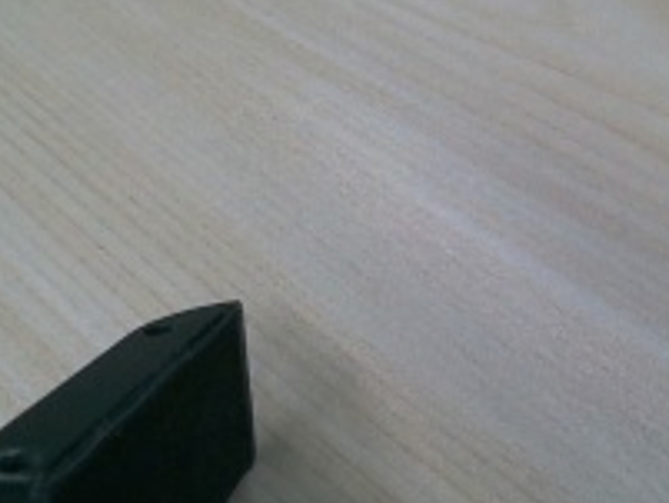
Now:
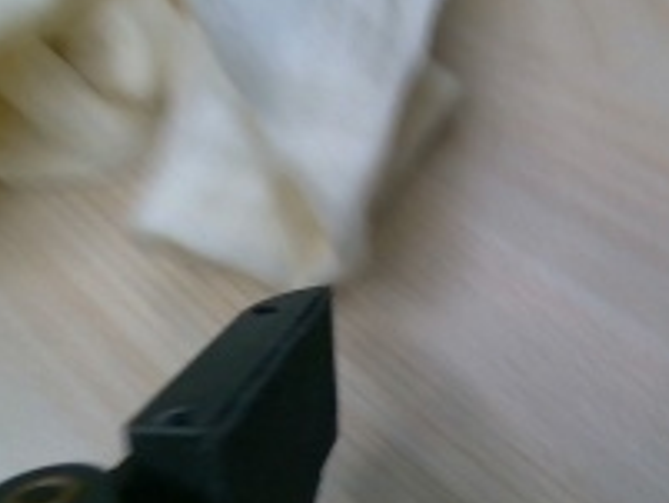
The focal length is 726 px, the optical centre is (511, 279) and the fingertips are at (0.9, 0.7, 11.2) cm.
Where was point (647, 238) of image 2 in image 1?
[614, 211]
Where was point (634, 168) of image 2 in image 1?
[599, 135]
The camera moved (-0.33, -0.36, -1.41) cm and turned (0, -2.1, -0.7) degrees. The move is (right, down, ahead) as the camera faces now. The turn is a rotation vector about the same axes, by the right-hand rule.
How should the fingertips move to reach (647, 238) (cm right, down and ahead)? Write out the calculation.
Match in image 1: (614, 211)
Lens distortion: small
Corrected for the turn = (614, 211) rotated by (0, 2.1, 0.7) degrees = (642, 212)
Parallax in y = 212 - 238 = -26 px
Pixels from centre = 212 - 279 = -67 px
Depth = (focal length * move down - pixels from centre * move ahead) / parallax = (726 * (-0.36) - (-67) * (-1.41)) / (-26) = (-261.36 - 94.47) / (-26) = -355.83 / (-26) = 13.7 cm
Right of the camera = (x - centre x) * depth / focal length = (647 - 511) * 13.7 / 726 = 2.6 cm
Down from the camera = (y - centre y) * depth / focal length = (238 - 279) * 13.7 / 726 = -0.8 cm
From the fingertips = (right, down, depth) - fingertips = (2.6, -0.8, 13.7) - (0.9, 0.7, 11.2) = (1.7, -1.5, 2.5) cm
Between the fingers? no
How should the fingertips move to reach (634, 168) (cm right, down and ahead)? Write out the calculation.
Match in image 1: (599, 135)
Lens distortion: small
Corrected for the turn = (599, 135) rotated by (0, 2.1, 0.7) degrees = (628, 136)
Parallax in y = 136 - 168 = -32 px
Pixels from centre = 136 - 279 = -143 px
Depth = (focal length * move down - pixels from centre * move ahead) / parallax = (726 * (-0.36) - (-143) * (-1.41)) / (-32) = (-261.36 - 201.63) / (-32) = -462.99 / (-32) = 14.5 cm
Right of the camera = (x - centre x) * depth / focal length = (634 - 511) * 14.5 / 726 = 2.5 cm
Down from the camera = (y - centre y) * depth / focal length = (168 - 279) * 14.5 / 726 = -2.2 cm
From the fingertips = (right, down, depth) - fingertips = (2.5, -2.2, 14.5) - (0.9, 0.7, 11.2) = (1.6, -2.9, 3.3) cm
Between the fingers? no
